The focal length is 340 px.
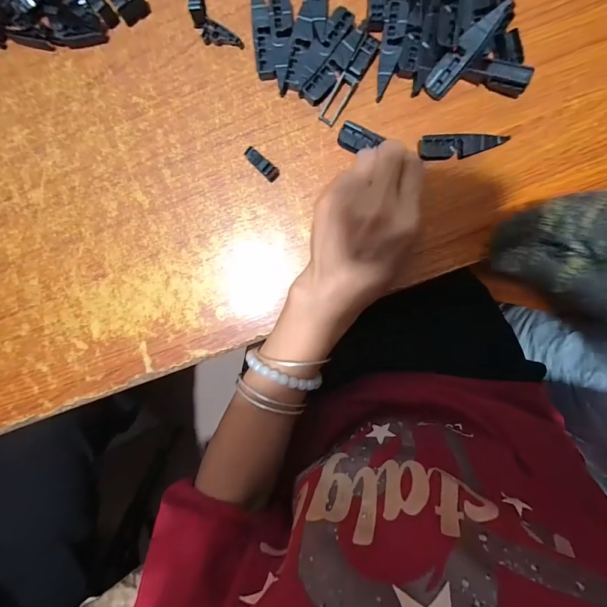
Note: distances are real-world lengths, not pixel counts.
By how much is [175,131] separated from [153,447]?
2.744 ft

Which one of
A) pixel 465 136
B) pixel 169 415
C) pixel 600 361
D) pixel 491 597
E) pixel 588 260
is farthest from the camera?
pixel 169 415

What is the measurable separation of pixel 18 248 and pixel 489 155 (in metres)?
0.382

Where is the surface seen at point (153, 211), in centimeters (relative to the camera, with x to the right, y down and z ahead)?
(-12.1, -7.5, 26.8)

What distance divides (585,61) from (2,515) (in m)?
0.784

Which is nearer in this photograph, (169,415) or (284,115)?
(284,115)

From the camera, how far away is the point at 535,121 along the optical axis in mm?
258

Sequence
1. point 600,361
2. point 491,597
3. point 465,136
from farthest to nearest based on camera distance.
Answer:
point 600,361 > point 465,136 > point 491,597

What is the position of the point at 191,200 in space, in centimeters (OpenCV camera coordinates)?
(-9.0, -8.4, 26.8)

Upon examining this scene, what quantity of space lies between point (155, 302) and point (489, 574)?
0.271 meters

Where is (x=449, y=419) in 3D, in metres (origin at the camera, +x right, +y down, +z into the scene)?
(0.133, 0.105, 0.311)

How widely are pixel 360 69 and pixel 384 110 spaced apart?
0.034 meters

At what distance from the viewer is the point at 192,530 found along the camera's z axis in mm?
231

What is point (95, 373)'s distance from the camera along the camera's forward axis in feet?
0.938

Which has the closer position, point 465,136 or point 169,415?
point 465,136

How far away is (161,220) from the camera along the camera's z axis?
0.269 m

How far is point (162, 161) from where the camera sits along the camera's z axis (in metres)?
0.264

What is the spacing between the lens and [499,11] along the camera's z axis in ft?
0.723

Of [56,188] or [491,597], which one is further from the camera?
[56,188]

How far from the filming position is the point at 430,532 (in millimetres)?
183

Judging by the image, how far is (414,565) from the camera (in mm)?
175

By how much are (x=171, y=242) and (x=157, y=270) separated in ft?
0.086

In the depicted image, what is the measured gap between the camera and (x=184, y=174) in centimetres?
26.6
